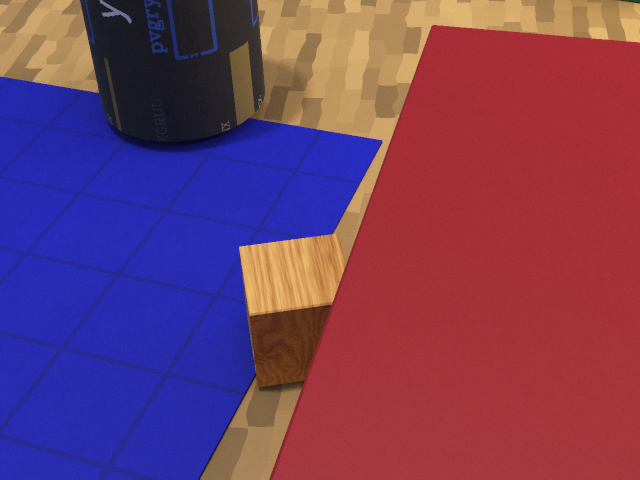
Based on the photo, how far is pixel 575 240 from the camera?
23.9 centimetres

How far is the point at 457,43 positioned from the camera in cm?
31.4

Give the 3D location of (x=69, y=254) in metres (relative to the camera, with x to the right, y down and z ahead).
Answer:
(-0.098, 0.006, 0.393)

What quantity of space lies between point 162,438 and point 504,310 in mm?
142

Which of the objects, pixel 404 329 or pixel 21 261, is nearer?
pixel 404 329

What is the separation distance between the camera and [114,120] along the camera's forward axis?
0.448m

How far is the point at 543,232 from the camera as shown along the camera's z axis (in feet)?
0.794

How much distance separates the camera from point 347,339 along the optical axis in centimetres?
21.7

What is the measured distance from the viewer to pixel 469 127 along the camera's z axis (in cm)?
27.8

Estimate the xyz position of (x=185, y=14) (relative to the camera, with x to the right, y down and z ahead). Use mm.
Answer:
(-54, -90, 403)

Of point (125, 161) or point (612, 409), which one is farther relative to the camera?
point (125, 161)

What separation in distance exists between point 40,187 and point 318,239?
14.8cm

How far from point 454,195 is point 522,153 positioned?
0.026m

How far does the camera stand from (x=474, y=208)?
250mm

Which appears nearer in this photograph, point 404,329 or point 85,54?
point 404,329

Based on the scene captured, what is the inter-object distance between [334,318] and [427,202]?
47mm

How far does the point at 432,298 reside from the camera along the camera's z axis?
226mm
